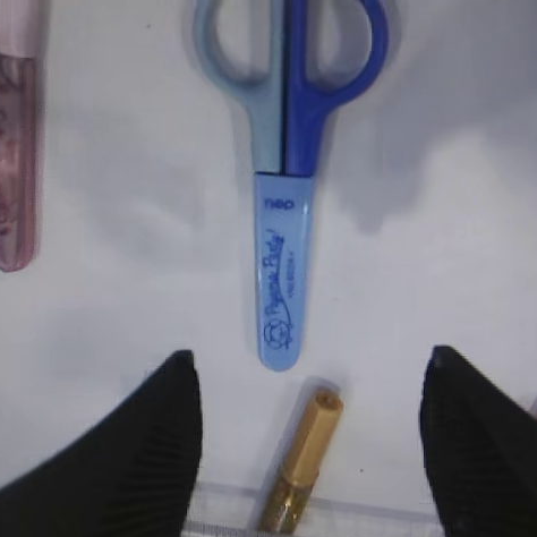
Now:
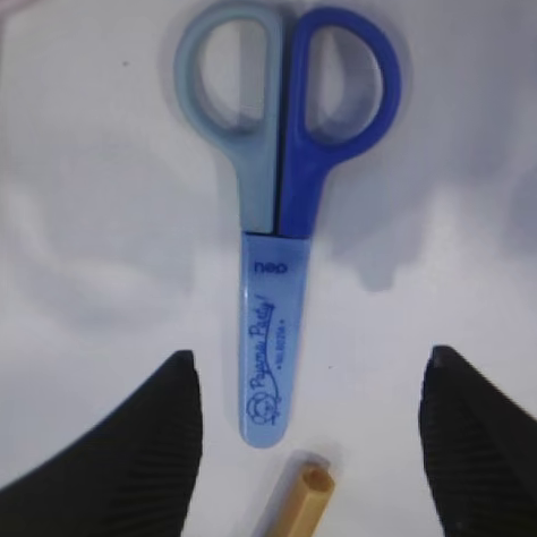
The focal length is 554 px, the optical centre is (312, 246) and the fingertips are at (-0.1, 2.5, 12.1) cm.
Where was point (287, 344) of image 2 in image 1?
[296, 275]
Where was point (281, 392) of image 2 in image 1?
[293, 319]
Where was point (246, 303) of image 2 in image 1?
[259, 236]
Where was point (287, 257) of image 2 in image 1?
[293, 194]
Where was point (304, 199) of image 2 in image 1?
[306, 140]
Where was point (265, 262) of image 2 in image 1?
[274, 198]
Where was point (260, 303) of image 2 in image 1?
[271, 236]
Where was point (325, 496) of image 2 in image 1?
[335, 414]
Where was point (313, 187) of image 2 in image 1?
[314, 130]
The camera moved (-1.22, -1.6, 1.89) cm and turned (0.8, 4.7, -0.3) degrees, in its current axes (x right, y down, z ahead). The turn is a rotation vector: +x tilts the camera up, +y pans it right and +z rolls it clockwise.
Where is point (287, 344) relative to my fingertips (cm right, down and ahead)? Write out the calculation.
In image 1: (296, 275)
Lens distortion: small
Without the rotation = (296, 275) rotated by (-0.8, -4.7, 0.3) degrees = (250, 283)
Shift in y = 283 - 344 = -61 px
Pixels from centre = 283 - 246 = 37 px
Depth = (focal length × move down - pixels from centre × move ahead) / shift = (554 × (-1.6) - 37 × 1.89) / (-61) = (-886.4 - 69.93) / (-61) = -956.33 / (-61) = 15.7 cm
Right of the camera = (x - centre x) × depth / focal length = (287 - 312) × 15.7 / 554 = -0.7 cm
Down from the camera = (y - centre y) × depth / focal length = (344 - 246) × 15.7 / 554 = 2.8 cm
From the fingertips = (right, down, depth) - fingertips = (-0.7, 2.8, 15.7) - (-0.1, 2.5, 12.1) = (-0.6, 0.3, 3.6) cm
Between the fingers? no
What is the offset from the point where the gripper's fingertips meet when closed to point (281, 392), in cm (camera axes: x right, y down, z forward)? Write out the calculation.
In image 1: (293, 319)
Lens distortion: small
Without the rotation = (293, 319) rotated by (-0.8, -4.7, 0.3) degrees = (247, 327)
Shift in y = 327 - 392 = -65 px
Pixels from centre = 327 - 246 = 81 px
Depth = (focal length × move down - pixels from centre × move ahead) / shift = (554 × (-1.6) - 81 × 1.89) / (-65) = (-886.4 - 153.09) / (-65) = -1039.49 / (-65) = 16.0 cm
Right of the camera = (x - centre x) × depth / focal length = (281 - 312) × 16.0 / 554 = -0.9 cm
Down from the camera = (y - centre y) × depth / focal length = (392 - 246) × 16.0 / 554 = 4.2 cm
From the fingertips = (right, down, depth) - fingertips = (-0.9, 4.2, 16.0) - (-0.1, 2.5, 12.1) = (-0.8, 1.7, 3.9) cm
Between the fingers? no
